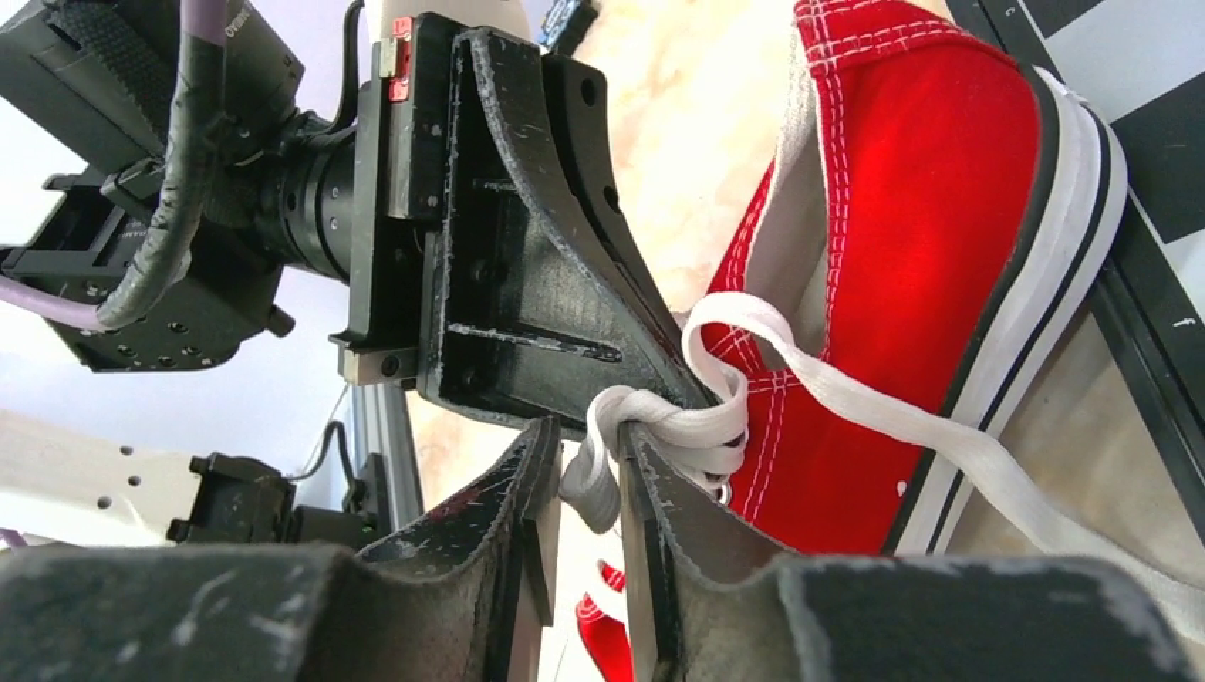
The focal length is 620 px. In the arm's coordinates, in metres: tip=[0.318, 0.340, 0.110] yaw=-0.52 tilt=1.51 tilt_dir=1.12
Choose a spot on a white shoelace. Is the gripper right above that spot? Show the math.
White shoelace: at (692, 432)
Where the gripper would land: (817, 515)
Error right in the picture ≈ 0.021 m (measured in the arm's xy plane; from this camera angle, the point appears left of the landing spot)
Error up in the picture ≈ -0.004 m
Picture right, in the arm's axes = (cos(yaw), sin(yaw)) = (cos(-0.52), sin(-0.52)) = (0.868, -0.497)
Picture up, in the arm's axes = (-sin(yaw), cos(yaw)) = (0.497, 0.868)
Move = error right × picture right + error up × picture up = 0.021 × (0.868, -0.497) + (-0.004) × (0.497, 0.868) = (0.016, -0.014) m
Target = tip + move = (0.318, 0.340) + (0.016, -0.014) = (0.334, 0.326) m
Length of the move = √(0.016² + (-0.014)²) = 0.021 m
Lined up (within 0.02 m)? 0.021 ≥ 0.02, so no
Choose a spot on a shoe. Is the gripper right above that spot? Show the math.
Shoe: at (927, 230)
Where the gripper would land: (817, 515)
Error right in the picture ≈ 0.077 m
Error up in the picture ≈ 0.028 m
Picture right, in the arm's axes = (cos(yaw), sin(yaw)) = (cos(-0.52), sin(-0.52)) = (0.868, -0.497)
Picture up, in the arm's axes = (-sin(yaw), cos(yaw)) = (0.497, 0.868)
Move = error right × picture right + error up × picture up = 0.077 × (0.868, -0.497) + 0.028 × (0.497, 0.868) = (0.081, -0.014) m
Target = tip + move = (0.318, 0.340) + (0.081, -0.014) = (0.399, 0.326) m
Length of the move = √(0.081² + (-0.014)²) = 0.082 m
Lined up (within 0.02 m)? 0.082 ≥ 0.02, so no
